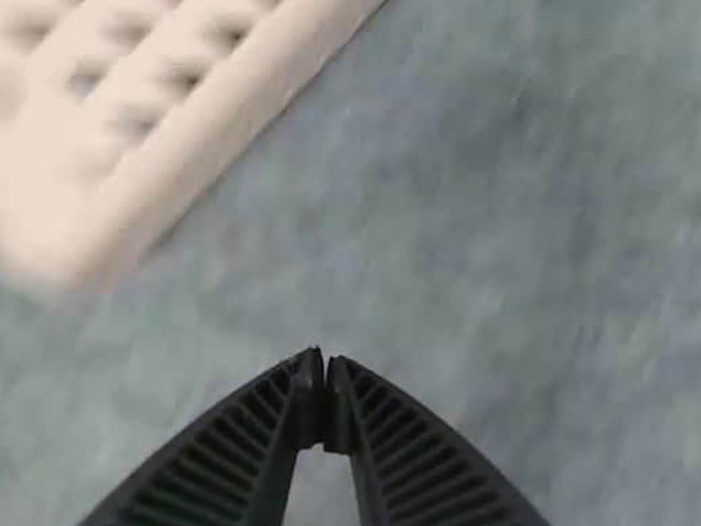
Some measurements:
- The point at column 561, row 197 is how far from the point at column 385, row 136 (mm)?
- The distance is about 69 millimetres.
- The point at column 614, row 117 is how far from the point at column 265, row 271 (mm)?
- The distance is about 139 millimetres.
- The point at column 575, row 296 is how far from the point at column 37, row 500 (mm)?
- The distance is about 211 millimetres.
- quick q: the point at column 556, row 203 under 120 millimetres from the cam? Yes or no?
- no
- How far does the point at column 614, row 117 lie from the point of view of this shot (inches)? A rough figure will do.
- It's about 9 inches away.
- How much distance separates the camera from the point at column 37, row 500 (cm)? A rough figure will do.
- I'd estimate 23 centimetres.
